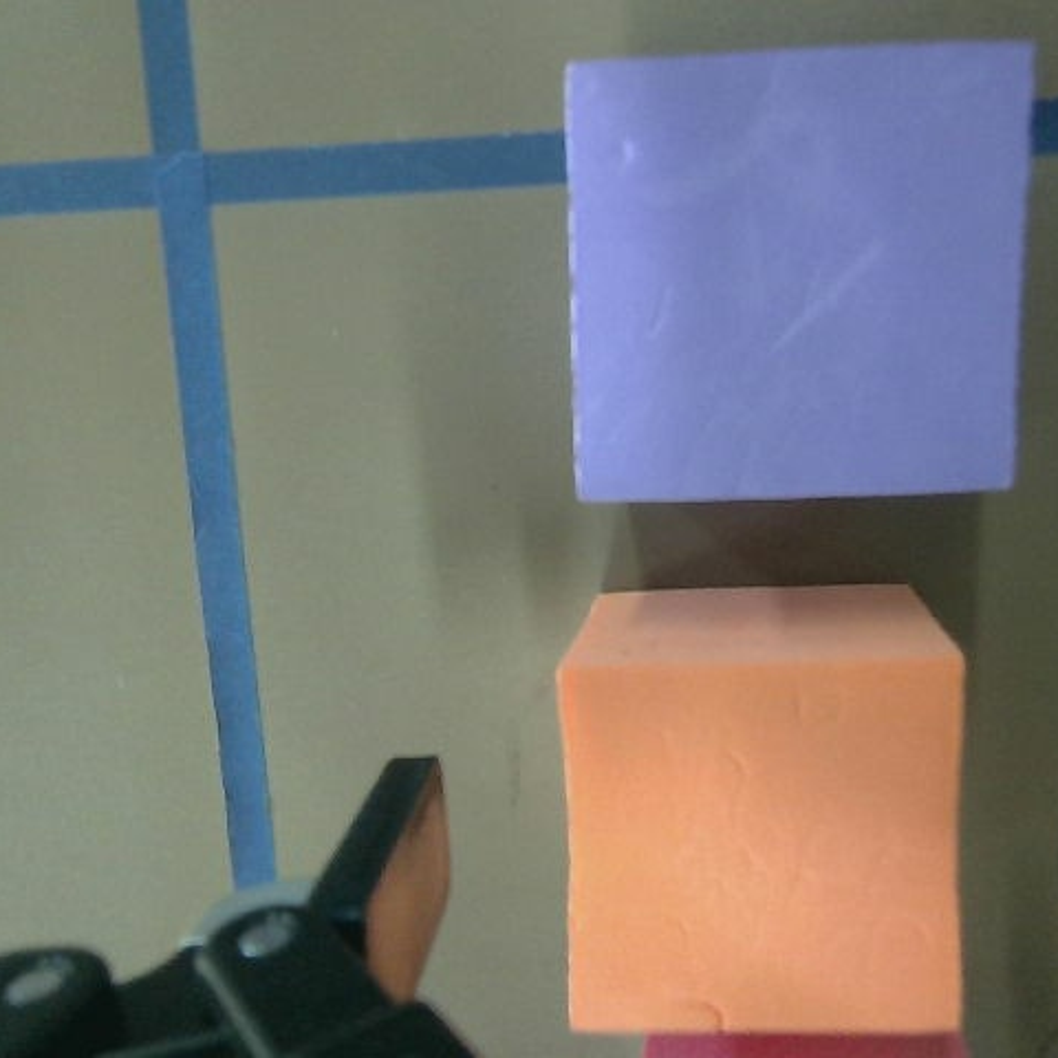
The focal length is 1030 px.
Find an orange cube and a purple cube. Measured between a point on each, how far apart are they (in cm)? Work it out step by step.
Orange cube: at (761, 737), depth ≈ 15.2 cm
Purple cube: at (796, 221), depth ≈ 13.8 cm
Difference across the image ≈ 7.2 cm
Depth difference = 15.2 − 13.8 = 1.4 cm
Total distance = √(difference across the image² + depth difference²) = √(7.2² + 1.4²) = 7.3 cm
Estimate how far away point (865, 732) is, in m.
0.151
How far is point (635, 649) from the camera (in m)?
0.162
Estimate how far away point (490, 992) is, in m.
0.224
